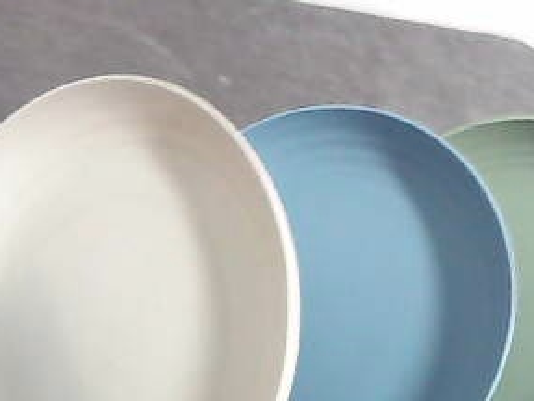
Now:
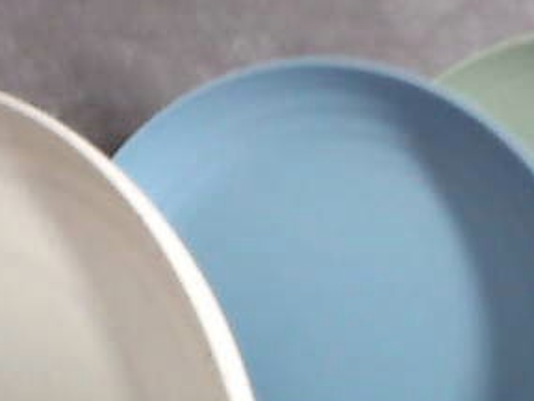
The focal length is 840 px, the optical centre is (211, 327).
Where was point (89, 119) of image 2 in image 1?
hidden
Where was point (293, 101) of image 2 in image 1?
[316, 139]
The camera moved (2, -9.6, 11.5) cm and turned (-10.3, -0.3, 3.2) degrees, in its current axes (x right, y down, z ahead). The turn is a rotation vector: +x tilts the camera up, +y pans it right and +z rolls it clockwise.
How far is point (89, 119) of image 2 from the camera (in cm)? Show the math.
Match in image 1: hidden, so can't triangulate
Depth ~ 44.1 cm
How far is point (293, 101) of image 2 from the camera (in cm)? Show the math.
Match in image 1: (316, 139)
Lens distortion: small
With the camera's turn undone = (316, 139) rotated by (10.3, 0.3, -3.2) degrees = (311, -34)
Parallax in y = -34 - 101 = -135 px
Pixels from centre = -34 - 327 = -361 px
Depth = (focal length * move down - pixels from centre * move ahead) / parallax = (840 * (-9.6) - (-361) * 11.5) / (-135) = (-8064 - (-4151.5)) / (-135) = -3912.5 / (-135) = 29.0 cm
